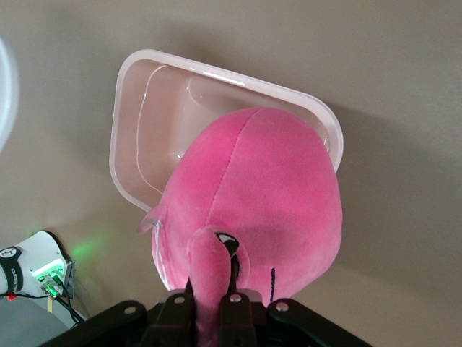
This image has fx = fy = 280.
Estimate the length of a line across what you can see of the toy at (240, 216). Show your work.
Physical size ≈ 13.7 cm
Edges: (158, 271), (329, 158)
Size in pixels = √((329 − 158)² + (271 − 158)²) = 205 px
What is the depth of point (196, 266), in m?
0.122
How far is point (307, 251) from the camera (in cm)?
16.4
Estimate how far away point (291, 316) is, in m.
0.103
